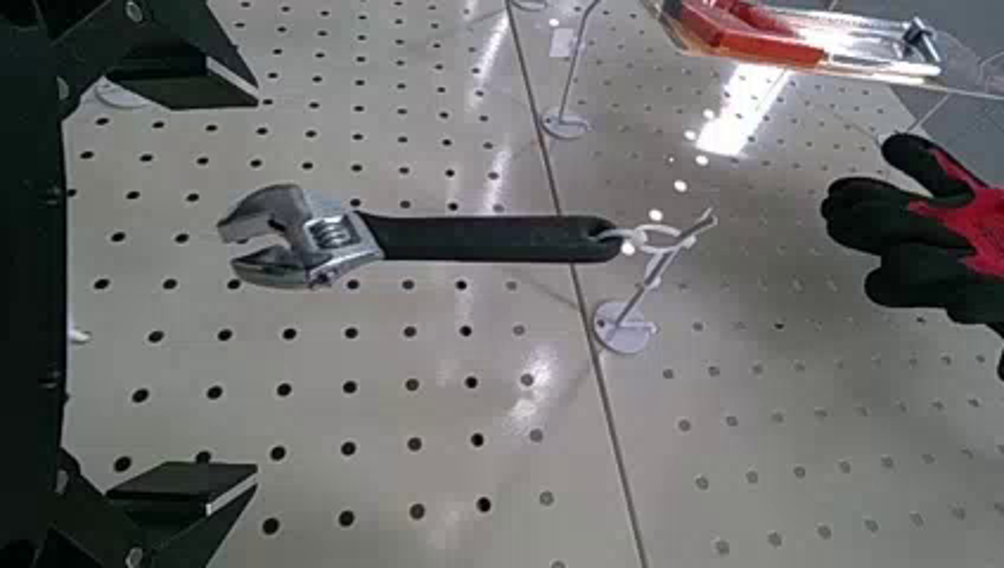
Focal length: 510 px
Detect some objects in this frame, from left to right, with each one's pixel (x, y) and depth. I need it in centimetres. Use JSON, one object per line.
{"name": "black handled adjustable wrench", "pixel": [325, 240], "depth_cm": 17.7}
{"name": "white pegboard hook", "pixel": [560, 121], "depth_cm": 38.2}
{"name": "white pegboard hook", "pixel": [621, 327], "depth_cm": 28.9}
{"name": "red tool in package", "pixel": [813, 41], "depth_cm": 33.0}
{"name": "black and red glove", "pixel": [945, 249], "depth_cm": 23.5}

